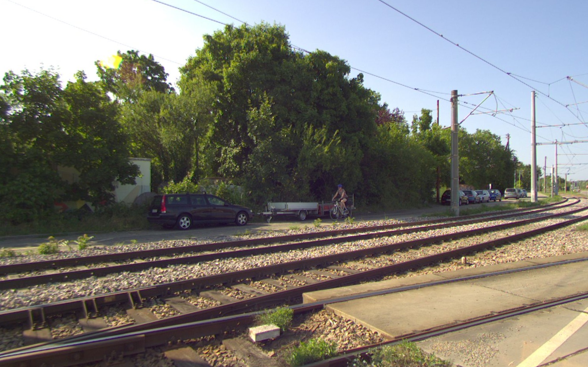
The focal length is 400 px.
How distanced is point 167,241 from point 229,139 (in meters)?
15.3

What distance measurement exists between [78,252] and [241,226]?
851 centimetres

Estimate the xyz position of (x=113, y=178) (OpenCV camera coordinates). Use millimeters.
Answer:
(-7722, -217, 16708)

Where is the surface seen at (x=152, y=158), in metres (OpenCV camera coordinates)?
(-9.12, -1.53, 25.13)

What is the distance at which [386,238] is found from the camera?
40.9ft

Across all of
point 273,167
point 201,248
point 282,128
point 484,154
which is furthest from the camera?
point 484,154

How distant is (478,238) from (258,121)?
12.7 meters

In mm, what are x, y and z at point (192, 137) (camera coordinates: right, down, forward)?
(-5998, -2593, 23239)

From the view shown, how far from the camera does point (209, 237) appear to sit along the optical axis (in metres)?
13.4

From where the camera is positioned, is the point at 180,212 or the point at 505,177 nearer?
the point at 180,212

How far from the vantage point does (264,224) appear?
726 inches

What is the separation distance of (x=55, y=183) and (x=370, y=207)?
19683mm

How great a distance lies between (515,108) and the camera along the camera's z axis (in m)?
22.2

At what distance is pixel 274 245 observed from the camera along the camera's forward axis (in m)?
11.5

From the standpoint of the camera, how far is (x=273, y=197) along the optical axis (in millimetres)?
21861

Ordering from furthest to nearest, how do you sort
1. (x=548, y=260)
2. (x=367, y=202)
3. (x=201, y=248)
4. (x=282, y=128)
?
1. (x=367, y=202)
2. (x=282, y=128)
3. (x=201, y=248)
4. (x=548, y=260)

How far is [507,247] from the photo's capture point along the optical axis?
1100 cm

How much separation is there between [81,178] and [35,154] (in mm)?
1964

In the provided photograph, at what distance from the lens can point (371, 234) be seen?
12.9 meters

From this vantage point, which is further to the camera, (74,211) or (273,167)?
(273,167)

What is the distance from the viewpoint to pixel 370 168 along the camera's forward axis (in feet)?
94.5

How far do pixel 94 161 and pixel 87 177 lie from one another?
175 cm

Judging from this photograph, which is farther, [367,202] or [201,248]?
[367,202]
